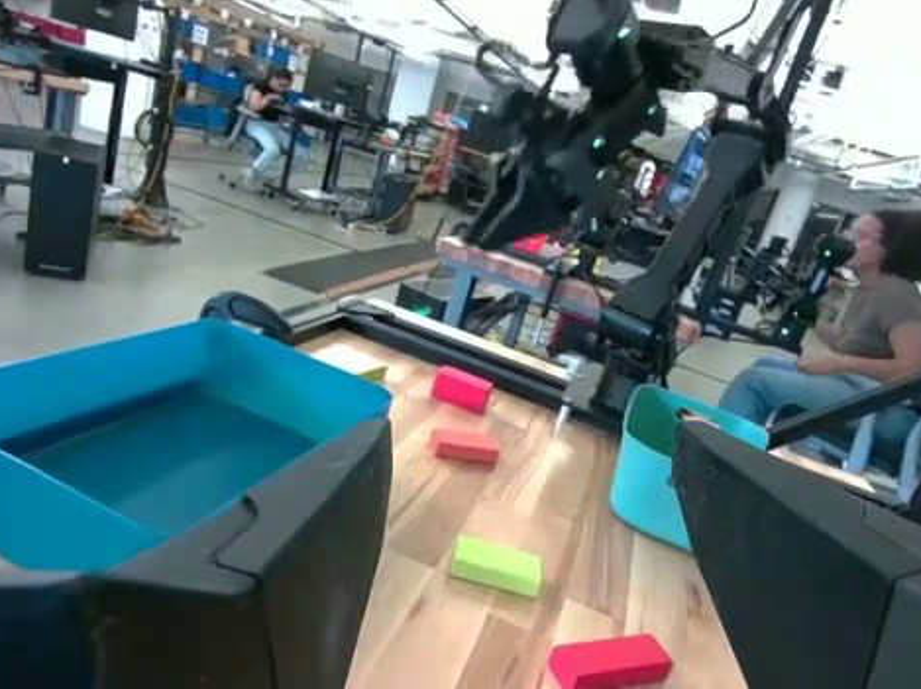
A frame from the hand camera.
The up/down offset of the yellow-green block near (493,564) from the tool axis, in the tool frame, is 9.2 inches down.
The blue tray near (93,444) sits 17.4 inches from the gripper's fingertips.
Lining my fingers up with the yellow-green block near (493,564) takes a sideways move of 0.3 inches left.
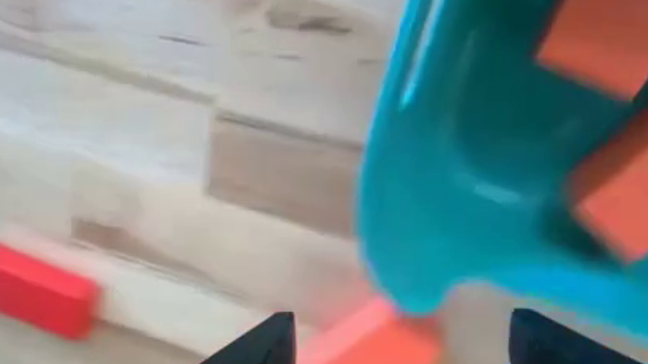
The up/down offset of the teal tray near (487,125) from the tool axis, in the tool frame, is 1.2 inches up.
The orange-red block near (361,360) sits 4.3 inches from the gripper's fingertips.
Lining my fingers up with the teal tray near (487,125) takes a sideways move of 1.4 inches right.
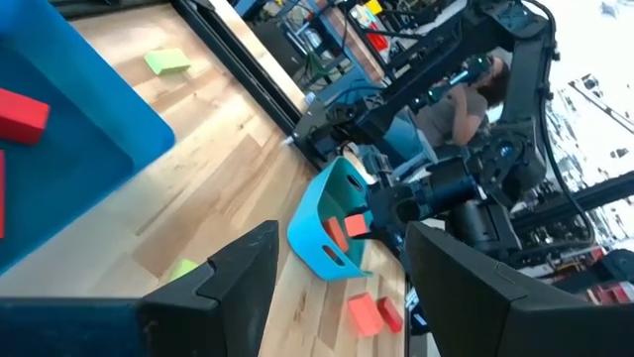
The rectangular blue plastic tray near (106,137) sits 13.5 inches from the gripper's fingertips.
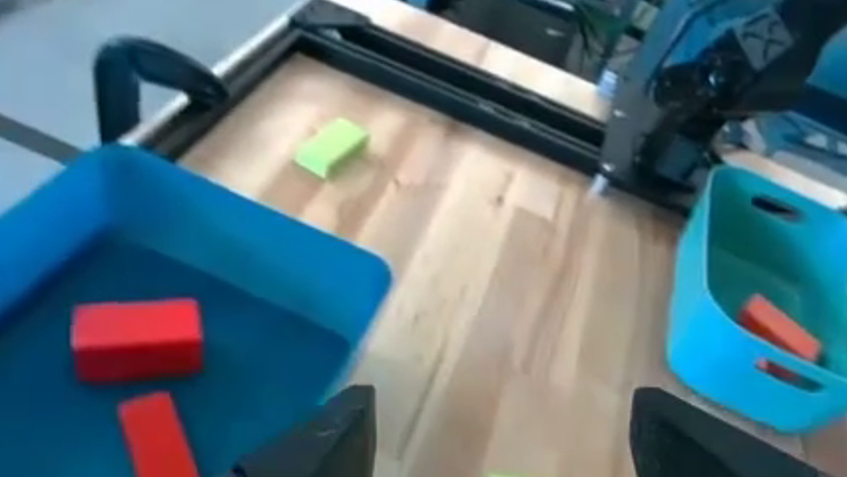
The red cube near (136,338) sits 10.9 inches from the gripper's fingertips.
